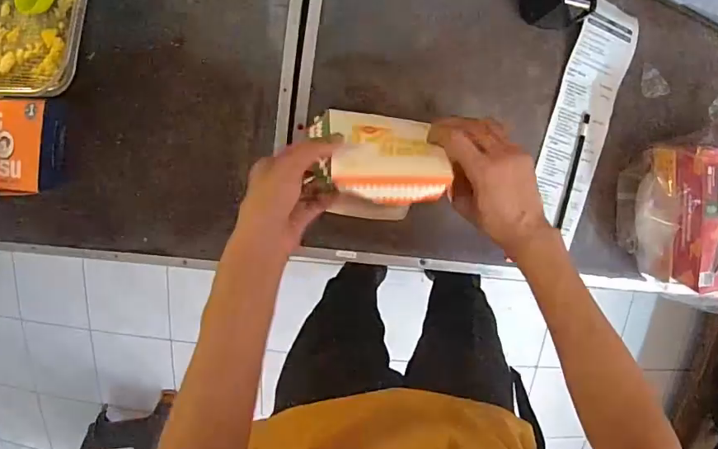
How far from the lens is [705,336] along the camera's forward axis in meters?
1.569

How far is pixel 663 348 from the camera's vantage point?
5.738 ft

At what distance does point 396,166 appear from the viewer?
460mm

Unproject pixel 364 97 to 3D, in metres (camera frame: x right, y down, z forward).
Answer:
(0.005, -0.148, 0.580)

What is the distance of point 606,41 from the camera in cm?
54.8

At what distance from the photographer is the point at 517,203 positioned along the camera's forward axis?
45.9cm

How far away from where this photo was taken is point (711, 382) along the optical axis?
150.2 centimetres

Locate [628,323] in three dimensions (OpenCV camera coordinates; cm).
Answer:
(93.3, 32.6, 156.2)

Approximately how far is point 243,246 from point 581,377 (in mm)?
318

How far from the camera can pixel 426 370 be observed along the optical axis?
2.320ft

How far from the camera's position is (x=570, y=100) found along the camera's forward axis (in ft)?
1.888

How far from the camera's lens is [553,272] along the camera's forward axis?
17.49 inches

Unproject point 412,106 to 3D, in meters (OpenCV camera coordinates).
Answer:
(0.060, -0.138, 0.581)
